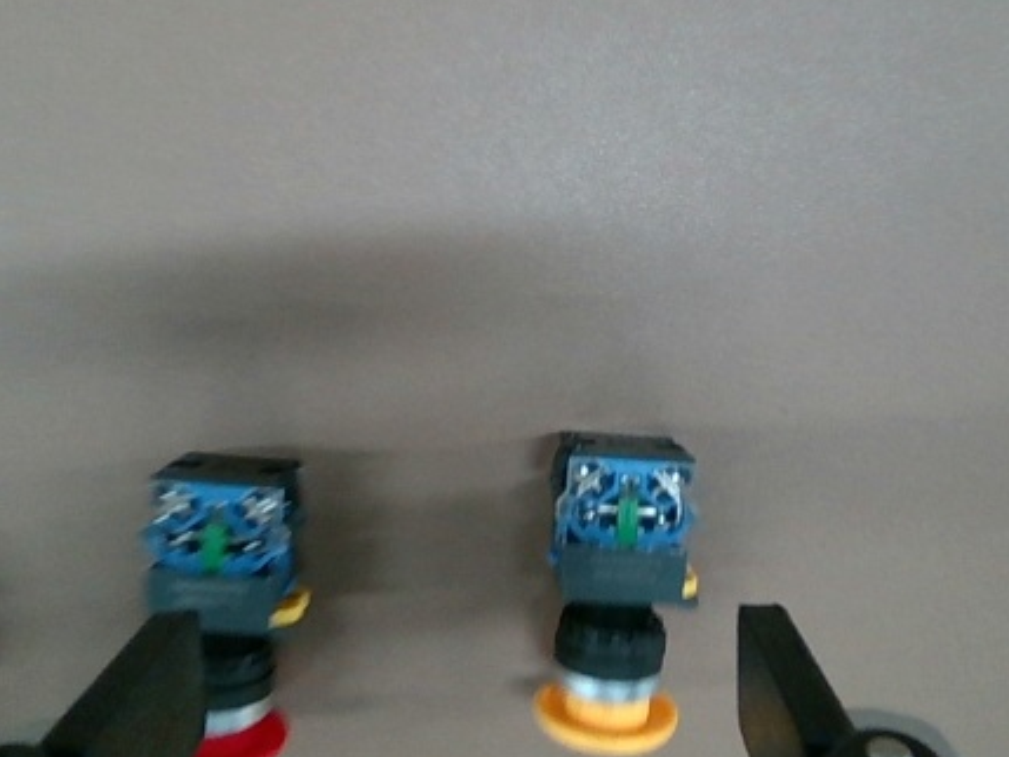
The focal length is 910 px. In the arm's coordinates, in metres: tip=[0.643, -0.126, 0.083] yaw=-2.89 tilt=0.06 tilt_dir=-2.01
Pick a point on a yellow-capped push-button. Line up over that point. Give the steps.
Yellow-capped push-button: at (617, 593)
Where the gripper would land: (476, 483)
Offset right in the picture ≈ 0.035 m
Offset up in the picture ≈ -0.020 m
Picture right, in the arm's axes = (cos(yaw), sin(yaw)) = (cos(-2.89), sin(-2.89)) = (-0.969, -0.249)
Picture up, in the arm's axes = (-sin(yaw), cos(yaw)) = (0.249, -0.969)
Move = offset right × picture right + offset up × picture up = 0.035 × (-0.969, -0.249) + (-0.020) × (0.249, -0.969) = (-0.039, 0.011) m
Goal = tip + move = (0.643, -0.126) + (-0.039, 0.011) = (0.604, -0.115) m
Distance to move = √((-0.039)² + 0.011²) = 0.041 m
Lined up to begin with (within 0.02 m)? 0.041 ≥ 0.02, so no
